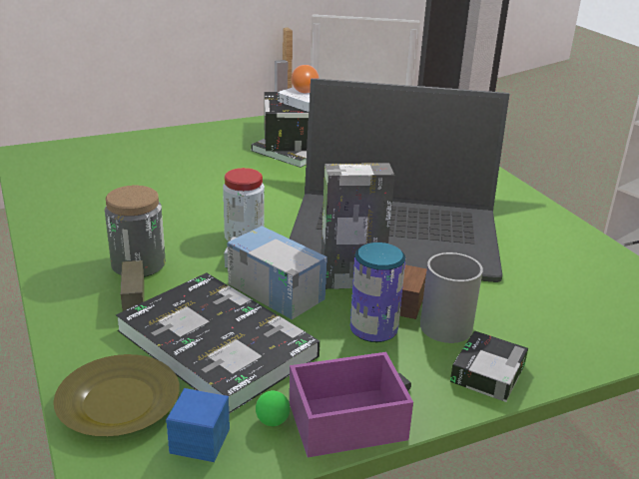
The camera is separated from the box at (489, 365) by 929 millimeters.
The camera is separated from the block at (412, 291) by 1039 millimeters.
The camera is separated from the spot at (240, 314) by 1009 millimeters.
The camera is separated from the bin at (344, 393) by 910 millimeters.
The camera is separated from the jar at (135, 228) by 1079 millimeters.
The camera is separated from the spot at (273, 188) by 1416 millimeters.
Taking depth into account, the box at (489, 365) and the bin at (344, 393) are 183 millimeters apart.
